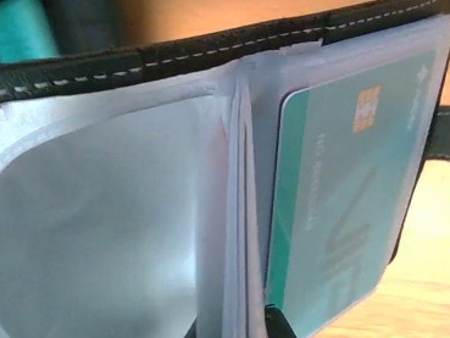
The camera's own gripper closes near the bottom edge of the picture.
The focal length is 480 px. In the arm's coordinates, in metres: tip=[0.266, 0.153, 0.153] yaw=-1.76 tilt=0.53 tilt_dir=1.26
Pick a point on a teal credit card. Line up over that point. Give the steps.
Teal credit card: pixel (353, 133)
Spot straight below the gripper: (304, 252)
Gap right in the image ~ 0.006 m
Gap up in the image ~ 0.031 m
Image right, in the arm's axes = (cos(yaw), sin(yaw)) = (cos(-1.76), sin(-1.76)) = (-0.188, -0.982)
Image up, in the arm's axes = (-sin(yaw), cos(yaw)) = (0.982, -0.188)
Move = gap right * image right + gap up * image up = 0.006 * (-0.188, -0.982) + 0.031 * (0.982, -0.188) = (0.029, -0.012) m
Target = tip + move = (0.266, 0.153) + (0.029, -0.012) = (0.295, 0.141) m
Distance to move = sqrt(0.029**2 + (-0.012)**2) = 0.031 m
Lined up to begin with (within 0.02 m)? 0.031 >= 0.02, so no
